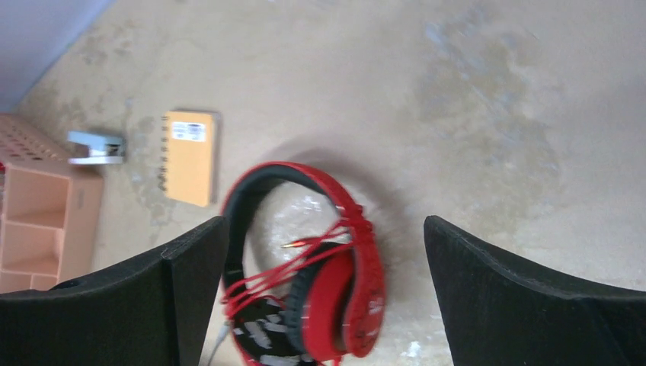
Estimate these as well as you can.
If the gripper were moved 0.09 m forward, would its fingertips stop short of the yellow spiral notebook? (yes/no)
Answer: yes
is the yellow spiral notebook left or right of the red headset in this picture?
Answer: left
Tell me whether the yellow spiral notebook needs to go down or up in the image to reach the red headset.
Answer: down
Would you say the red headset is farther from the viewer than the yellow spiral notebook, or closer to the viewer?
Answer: closer
